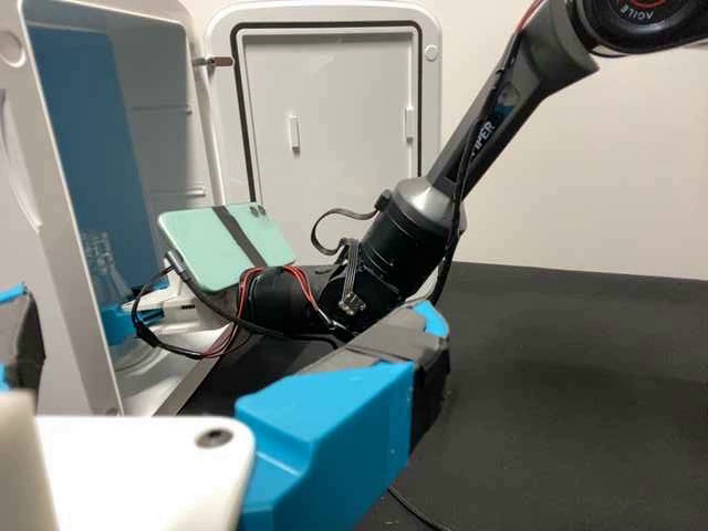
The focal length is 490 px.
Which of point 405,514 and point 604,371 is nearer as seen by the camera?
point 405,514

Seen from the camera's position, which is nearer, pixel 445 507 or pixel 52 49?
pixel 445 507

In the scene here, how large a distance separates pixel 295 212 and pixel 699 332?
476 millimetres

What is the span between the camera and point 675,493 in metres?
0.359

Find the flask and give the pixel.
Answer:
(102, 266)

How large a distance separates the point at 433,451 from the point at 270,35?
0.437 metres

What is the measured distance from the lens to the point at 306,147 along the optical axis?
0.571m

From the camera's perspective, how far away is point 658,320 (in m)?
0.590

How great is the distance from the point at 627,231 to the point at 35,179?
71.1 cm

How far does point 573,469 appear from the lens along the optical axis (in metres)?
0.386

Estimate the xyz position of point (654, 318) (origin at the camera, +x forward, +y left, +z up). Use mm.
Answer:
(596, -360, -60)

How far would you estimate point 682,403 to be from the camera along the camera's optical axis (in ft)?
1.482

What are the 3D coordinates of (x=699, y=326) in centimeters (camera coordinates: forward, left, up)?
(57.2, -39.6, -6.8)

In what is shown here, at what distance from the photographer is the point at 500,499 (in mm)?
364

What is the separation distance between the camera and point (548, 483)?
375 mm

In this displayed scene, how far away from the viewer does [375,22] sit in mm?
540

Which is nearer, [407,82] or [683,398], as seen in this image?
[683,398]

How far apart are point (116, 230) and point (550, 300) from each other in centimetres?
53.1
